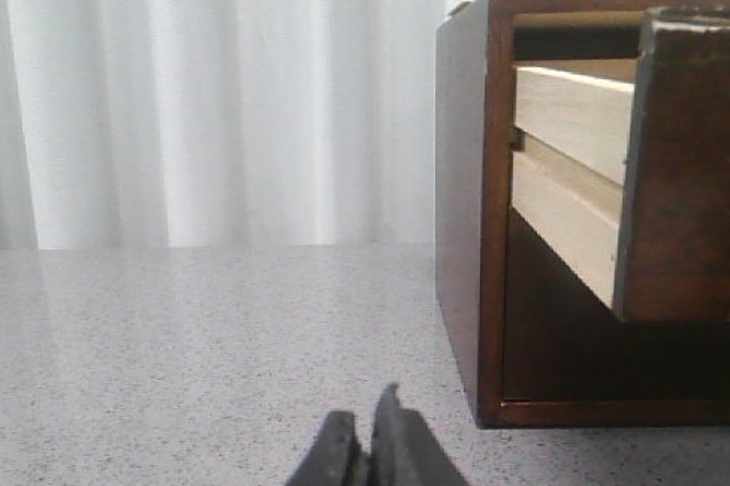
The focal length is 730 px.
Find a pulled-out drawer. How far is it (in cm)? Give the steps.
Pixel: (682, 172)
Opposite edges: (682, 11), (682, 319)
Size in the image = 319 - 11 = 308 px
Physical size ≈ 7.8 cm
Distance = focal length × physical size / size in the image = 730 × 7.8 / 308 = 18.5 cm
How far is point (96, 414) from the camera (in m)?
0.403
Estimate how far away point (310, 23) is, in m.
0.723
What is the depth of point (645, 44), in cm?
17.9
